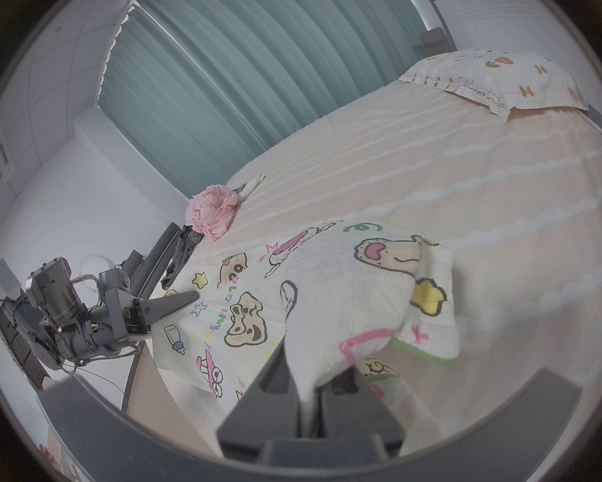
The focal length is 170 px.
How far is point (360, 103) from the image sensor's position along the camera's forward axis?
678mm

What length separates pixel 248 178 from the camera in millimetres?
903

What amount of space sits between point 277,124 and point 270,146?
9.10 inches

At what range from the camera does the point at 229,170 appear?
71.51 inches

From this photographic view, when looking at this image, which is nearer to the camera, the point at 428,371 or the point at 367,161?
the point at 428,371

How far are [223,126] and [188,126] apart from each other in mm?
451

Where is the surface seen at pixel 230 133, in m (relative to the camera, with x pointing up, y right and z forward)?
(1.065, -0.701, 1.443)

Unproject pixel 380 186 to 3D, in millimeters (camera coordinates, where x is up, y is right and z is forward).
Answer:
(83, 120, 237)

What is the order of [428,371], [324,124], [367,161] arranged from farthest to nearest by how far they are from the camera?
[324,124]
[367,161]
[428,371]

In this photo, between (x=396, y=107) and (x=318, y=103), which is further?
(x=318, y=103)

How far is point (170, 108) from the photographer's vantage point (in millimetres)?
1232

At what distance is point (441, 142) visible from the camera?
8.22 inches

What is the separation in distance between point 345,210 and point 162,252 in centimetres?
258.7

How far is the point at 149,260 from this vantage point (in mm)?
1752

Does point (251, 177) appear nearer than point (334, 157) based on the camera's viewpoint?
No

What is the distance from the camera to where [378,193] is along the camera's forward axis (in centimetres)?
23.1

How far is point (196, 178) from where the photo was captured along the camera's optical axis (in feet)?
6.52

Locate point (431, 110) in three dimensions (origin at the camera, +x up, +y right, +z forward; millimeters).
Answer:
(322, 319, 284)

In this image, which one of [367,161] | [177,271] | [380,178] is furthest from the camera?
[177,271]

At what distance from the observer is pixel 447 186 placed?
6.45 inches

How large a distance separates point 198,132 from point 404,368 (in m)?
2.18

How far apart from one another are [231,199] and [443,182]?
63.5 cm

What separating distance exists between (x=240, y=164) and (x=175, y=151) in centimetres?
93.8
